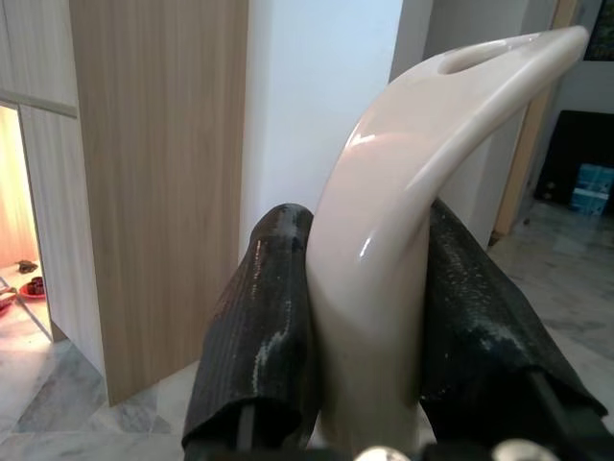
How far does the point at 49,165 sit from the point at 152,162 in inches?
9.93

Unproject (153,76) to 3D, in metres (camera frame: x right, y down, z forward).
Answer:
(-0.340, -0.330, 0.859)

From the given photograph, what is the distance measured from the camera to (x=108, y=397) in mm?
1024

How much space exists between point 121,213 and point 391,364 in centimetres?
94.9

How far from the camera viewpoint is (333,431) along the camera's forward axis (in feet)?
0.215

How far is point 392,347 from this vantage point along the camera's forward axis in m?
0.062

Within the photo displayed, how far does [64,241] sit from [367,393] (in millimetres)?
1102

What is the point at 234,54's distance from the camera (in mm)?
985

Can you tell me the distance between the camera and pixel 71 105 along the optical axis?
0.788 meters

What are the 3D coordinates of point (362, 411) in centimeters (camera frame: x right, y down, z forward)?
(0.9, 3.1, 6.5)

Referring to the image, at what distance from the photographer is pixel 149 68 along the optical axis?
0.847 meters

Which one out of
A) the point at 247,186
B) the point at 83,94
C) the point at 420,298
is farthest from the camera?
the point at 247,186

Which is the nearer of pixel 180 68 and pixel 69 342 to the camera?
pixel 180 68

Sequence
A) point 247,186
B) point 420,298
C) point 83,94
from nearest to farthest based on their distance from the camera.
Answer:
point 420,298 < point 83,94 < point 247,186

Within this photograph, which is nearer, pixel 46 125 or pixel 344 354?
pixel 344 354

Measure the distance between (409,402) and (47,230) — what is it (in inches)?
48.01

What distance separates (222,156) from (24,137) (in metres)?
0.506

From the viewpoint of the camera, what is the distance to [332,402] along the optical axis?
0.065m

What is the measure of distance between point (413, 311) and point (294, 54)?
0.964 meters

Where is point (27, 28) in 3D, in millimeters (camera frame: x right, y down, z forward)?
(-611, -429, 849)

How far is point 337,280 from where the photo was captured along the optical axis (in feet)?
0.199

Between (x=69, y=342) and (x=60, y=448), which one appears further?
(x=69, y=342)

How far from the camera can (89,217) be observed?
2.789ft
